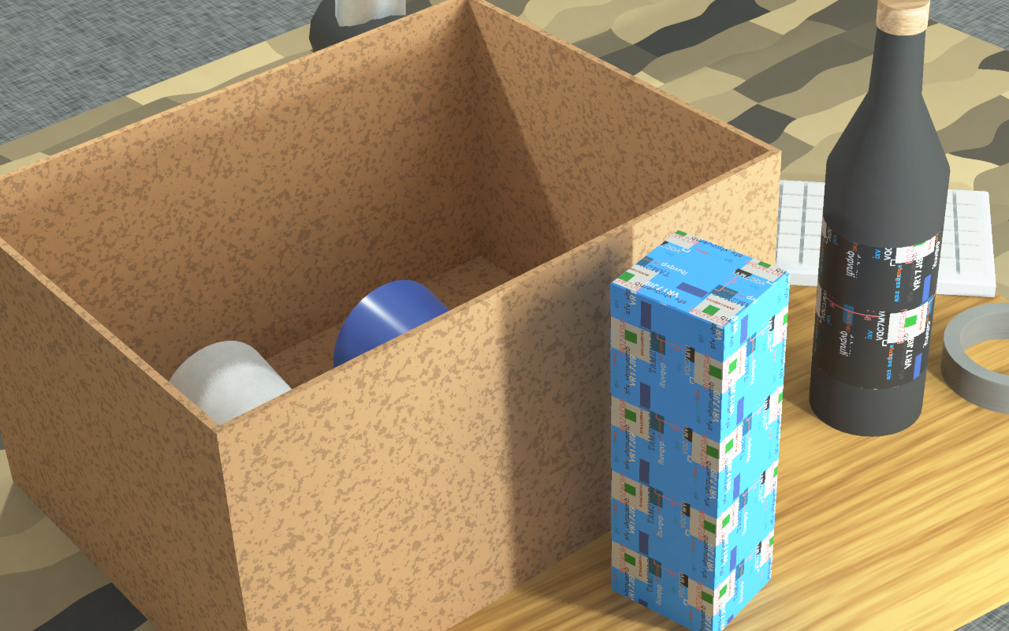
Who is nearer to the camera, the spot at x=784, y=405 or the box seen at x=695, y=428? box seen at x=695, y=428
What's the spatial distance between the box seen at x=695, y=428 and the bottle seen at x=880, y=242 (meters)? 0.22
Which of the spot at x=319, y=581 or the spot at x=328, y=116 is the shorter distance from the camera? spot at x=319, y=581
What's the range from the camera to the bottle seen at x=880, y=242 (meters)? 1.16
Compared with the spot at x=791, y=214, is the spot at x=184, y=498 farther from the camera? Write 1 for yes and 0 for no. 0
